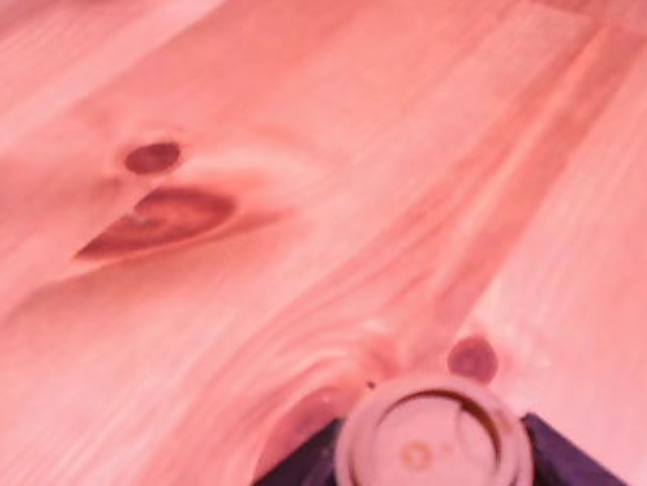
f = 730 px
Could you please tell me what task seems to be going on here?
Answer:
The gripper seems to be picking up or moving a small round object over a wooden surface.
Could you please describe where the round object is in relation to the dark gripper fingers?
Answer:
The round object is between the two dark gripper fingers.
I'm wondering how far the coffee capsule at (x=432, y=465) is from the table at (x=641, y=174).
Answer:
12.5cm
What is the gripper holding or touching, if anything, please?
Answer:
A small, round, pale capsule-like object
